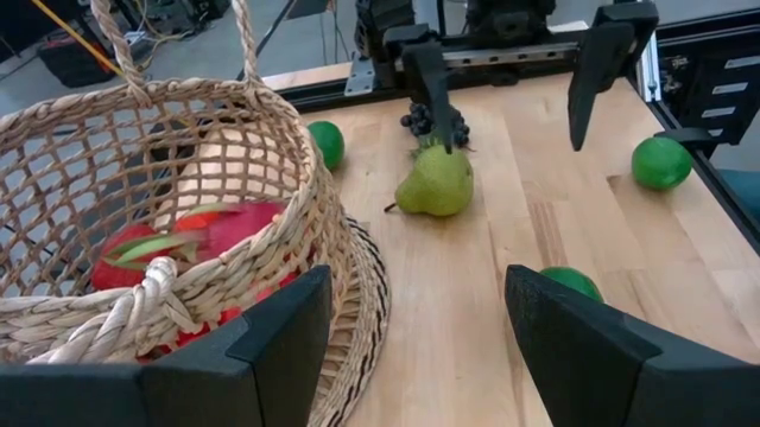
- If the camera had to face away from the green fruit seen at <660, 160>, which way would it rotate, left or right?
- Left.
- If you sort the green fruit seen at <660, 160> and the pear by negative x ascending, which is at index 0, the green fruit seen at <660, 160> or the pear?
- The green fruit.
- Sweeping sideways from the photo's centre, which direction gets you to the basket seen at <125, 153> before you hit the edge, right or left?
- Left.
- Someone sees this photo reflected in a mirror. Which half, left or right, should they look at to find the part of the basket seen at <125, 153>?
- Right.
